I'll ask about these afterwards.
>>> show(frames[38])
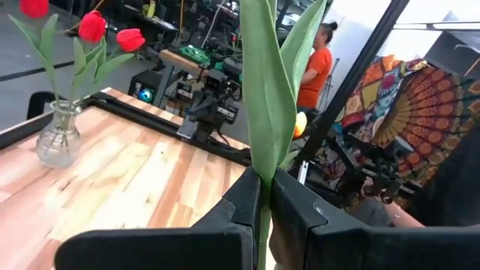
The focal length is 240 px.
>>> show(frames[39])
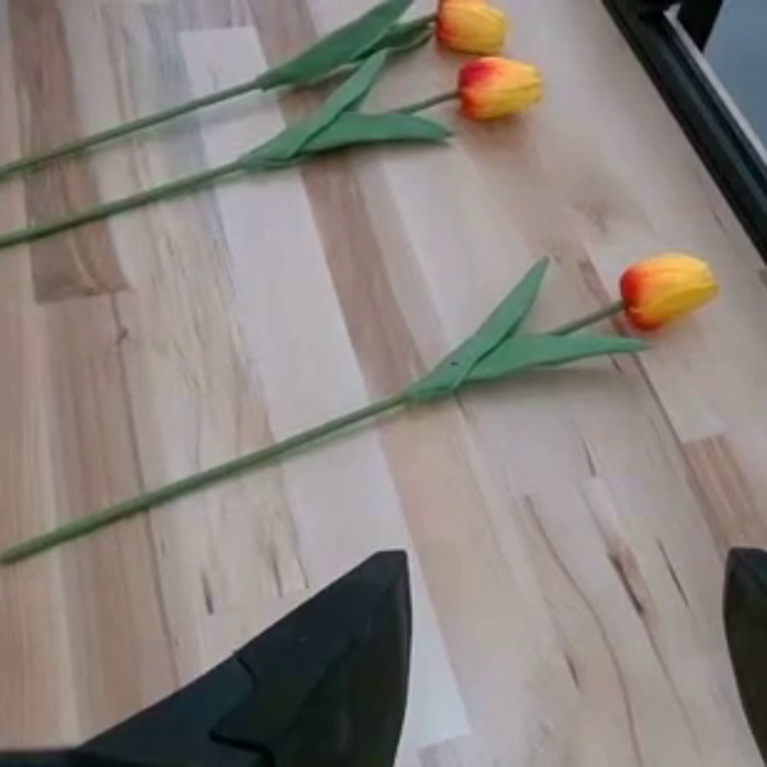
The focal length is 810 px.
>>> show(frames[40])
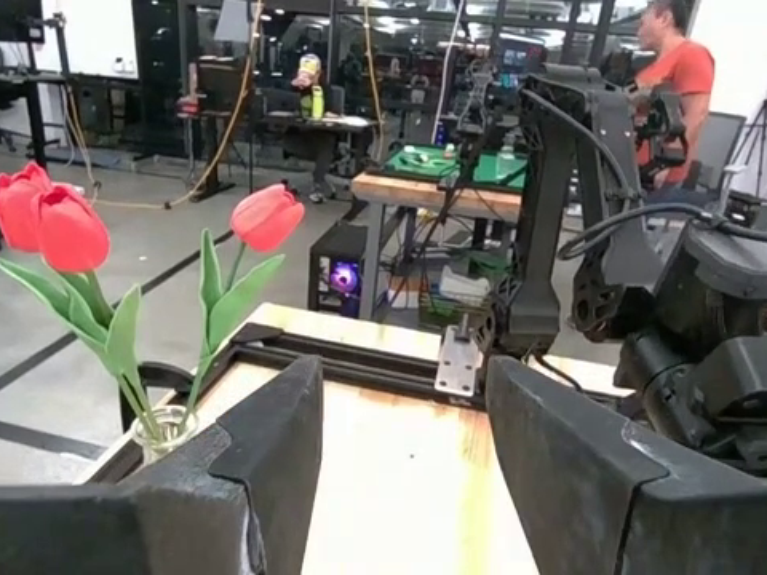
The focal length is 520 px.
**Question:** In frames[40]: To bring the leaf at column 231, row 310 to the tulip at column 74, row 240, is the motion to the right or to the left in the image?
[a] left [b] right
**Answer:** a

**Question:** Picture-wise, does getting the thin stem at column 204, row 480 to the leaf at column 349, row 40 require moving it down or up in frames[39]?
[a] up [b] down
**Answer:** a

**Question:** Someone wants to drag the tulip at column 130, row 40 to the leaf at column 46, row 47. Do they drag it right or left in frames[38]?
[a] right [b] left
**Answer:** b

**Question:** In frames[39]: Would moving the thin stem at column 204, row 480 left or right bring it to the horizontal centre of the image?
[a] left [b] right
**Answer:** b

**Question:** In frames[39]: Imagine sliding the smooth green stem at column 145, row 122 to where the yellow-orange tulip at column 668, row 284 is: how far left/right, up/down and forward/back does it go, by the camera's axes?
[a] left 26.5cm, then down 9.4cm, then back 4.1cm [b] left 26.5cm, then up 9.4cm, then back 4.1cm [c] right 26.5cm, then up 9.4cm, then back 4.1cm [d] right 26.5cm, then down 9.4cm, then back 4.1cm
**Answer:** d

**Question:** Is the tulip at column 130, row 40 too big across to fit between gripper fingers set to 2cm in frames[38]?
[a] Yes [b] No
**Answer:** a

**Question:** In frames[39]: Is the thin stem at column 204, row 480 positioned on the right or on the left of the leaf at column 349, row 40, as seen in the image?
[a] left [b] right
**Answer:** a

